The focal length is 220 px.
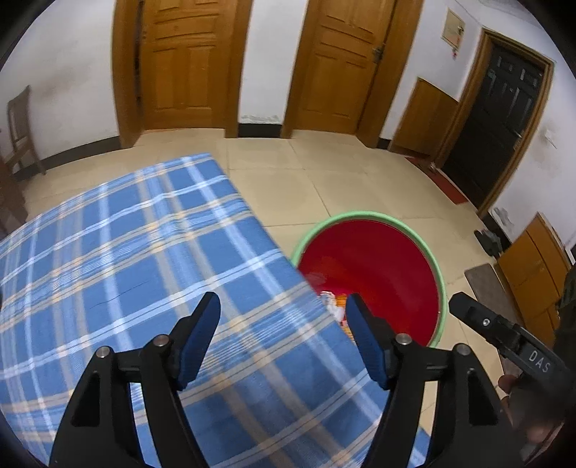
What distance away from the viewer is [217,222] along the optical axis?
25.3 centimetres

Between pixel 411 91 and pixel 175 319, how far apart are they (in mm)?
2338

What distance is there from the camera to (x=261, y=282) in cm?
21.0

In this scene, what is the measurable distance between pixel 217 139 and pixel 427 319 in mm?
1721

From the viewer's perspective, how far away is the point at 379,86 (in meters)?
1.585

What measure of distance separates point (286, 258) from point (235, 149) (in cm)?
143.8

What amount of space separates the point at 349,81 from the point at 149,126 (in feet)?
6.111

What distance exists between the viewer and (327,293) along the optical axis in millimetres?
466

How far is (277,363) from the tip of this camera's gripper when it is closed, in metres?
0.075

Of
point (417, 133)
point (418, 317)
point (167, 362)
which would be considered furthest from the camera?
point (417, 133)

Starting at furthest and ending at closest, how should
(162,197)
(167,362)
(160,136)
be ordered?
(160,136) > (162,197) > (167,362)

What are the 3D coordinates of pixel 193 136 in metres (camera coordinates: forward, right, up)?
(1.530, -0.735, 0.813)

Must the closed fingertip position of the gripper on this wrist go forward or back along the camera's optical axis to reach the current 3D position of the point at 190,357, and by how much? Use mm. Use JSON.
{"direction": "back", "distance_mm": 60}

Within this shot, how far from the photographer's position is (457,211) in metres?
1.538

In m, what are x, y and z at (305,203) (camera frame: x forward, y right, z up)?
(1.183, 0.108, 0.187)

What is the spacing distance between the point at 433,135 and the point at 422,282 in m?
2.454

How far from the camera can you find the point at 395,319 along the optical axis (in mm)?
375

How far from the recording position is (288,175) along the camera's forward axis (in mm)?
1338

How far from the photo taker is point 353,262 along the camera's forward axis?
411mm

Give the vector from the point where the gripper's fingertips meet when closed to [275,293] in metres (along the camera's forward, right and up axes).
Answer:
(0.074, -0.009, -0.017)

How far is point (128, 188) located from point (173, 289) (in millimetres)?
199

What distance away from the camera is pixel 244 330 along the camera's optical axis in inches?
6.92

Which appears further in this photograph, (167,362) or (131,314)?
(131,314)

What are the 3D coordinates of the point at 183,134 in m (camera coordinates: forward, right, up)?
(1.547, -0.842, 0.857)

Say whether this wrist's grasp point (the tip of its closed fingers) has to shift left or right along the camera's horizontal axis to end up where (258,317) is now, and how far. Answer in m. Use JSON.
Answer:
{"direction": "left", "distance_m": 0.023}

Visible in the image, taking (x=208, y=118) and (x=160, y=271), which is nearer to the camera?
(x=160, y=271)

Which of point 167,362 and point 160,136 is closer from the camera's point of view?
point 167,362
